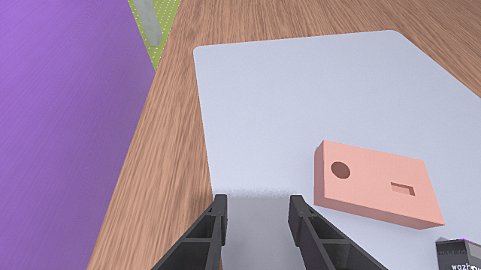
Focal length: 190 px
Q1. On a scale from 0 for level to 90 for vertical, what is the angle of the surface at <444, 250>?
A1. 90 degrees

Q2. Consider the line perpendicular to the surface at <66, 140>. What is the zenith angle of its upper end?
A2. 90 degrees

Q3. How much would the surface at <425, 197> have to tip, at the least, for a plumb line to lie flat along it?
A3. 90 degrees

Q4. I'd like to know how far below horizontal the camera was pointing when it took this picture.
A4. 56 degrees

